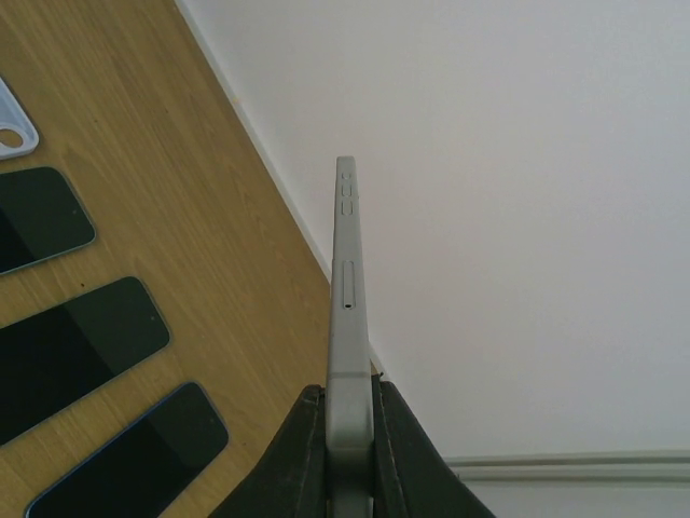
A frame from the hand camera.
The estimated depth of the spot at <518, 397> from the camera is 56 cm.
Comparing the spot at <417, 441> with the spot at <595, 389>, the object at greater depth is the spot at <595, 389>.
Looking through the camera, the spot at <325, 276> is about 58 cm away.
